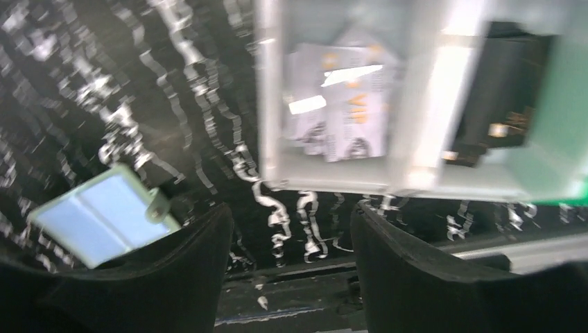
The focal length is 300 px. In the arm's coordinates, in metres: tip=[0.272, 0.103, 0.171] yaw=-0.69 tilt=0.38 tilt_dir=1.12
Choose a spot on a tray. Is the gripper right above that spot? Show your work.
Tray: at (333, 182)
Spot straight below the gripper: (304, 116)
Offset right in the picture ≈ 0.029 m
Offset up in the picture ≈ -0.053 m
Picture right, in the arm's axes = (cos(yaw), sin(yaw)) = (cos(-0.69), sin(-0.69)) = (0.771, -0.637)
Picture up, in the arm's axes = (-sin(yaw), cos(yaw)) = (0.637, 0.771)
Move = offset right × picture right + offset up × picture up = 0.029 × (0.771, -0.637) + (-0.053) × (0.637, 0.771) = (-0.011, -0.059) m
Goal = tip + move = (0.272, 0.103) + (-0.011, -0.059) = (0.261, 0.044) m
Length of the move = √((-0.011)² + (-0.059)²) = 0.060 m
Lined up (within 0.02 m)? 0.060 ≥ 0.02, so no
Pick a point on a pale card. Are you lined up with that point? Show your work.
Pale card: at (340, 112)
Spot straight below the gripper: (304, 116)
Offset right in the picture ≈ 0.032 m
Offset up in the picture ≈ 0.005 m
Picture right, in the arm's axes = (cos(yaw), sin(yaw)) = (cos(-0.69), sin(-0.69)) = (0.771, -0.637)
Picture up, in the arm's axes = (-sin(yaw), cos(yaw)) = (0.637, 0.771)
Move = offset right × picture right + offset up × picture up = 0.032 × (0.771, -0.637) + 0.005 × (0.637, 0.771) = (0.028, -0.017) m
Goal = tip + move = (0.272, 0.103) + (0.028, -0.017) = (0.300, 0.086) m
Length of the move = √(0.028² + (-0.017)²) = 0.033 m
Lined up (within 0.02 m)? 0.033 ≥ 0.02, so no
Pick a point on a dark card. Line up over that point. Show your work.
Dark card: at (499, 104)
Spot straight below the gripper: (304, 116)
Offset right in the picture ≈ 0.162 m
Offset up in the picture ≈ 0.017 m
Picture right, in the arm's axes = (cos(yaw), sin(yaw)) = (cos(-0.69), sin(-0.69)) = (0.771, -0.637)
Picture up, in the arm's axes = (-sin(yaw), cos(yaw)) = (0.637, 0.771)
Move = offset right × picture right + offset up × picture up = 0.162 × (0.771, -0.637) + 0.017 × (0.637, 0.771) = (0.136, -0.090) m
Goal = tip + move = (0.272, 0.103) + (0.136, -0.090) = (0.408, 0.013) m
Length of the move = √(0.136² + (-0.090)²) = 0.163 m
Lined up before the move (within 0.02 m)? 0.163 ≥ 0.02, so no
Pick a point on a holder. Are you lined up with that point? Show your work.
Holder: at (105, 216)
Spot straight below the gripper: (304, 116)
Offset right in the picture ≈ -0.237 m
Offset up in the picture ≈ -0.135 m
Picture right, in the arm's axes = (cos(yaw), sin(yaw)) = (cos(-0.69), sin(-0.69)) = (0.771, -0.637)
Picture up, in the arm's axes = (-sin(yaw), cos(yaw)) = (0.637, 0.771)
Move = offset right × picture right + offset up × picture up = -0.237 × (0.771, -0.637) + (-0.135) × (0.637, 0.771) = (-0.269, 0.047) m
Goal = tip + move = (0.272, 0.103) + (-0.269, 0.047) = (0.003, 0.150) m
Length of the move = √((-0.269)² + 0.047²) = 0.273 m
Lined up (within 0.02 m)? 0.273 ≥ 0.02, so no
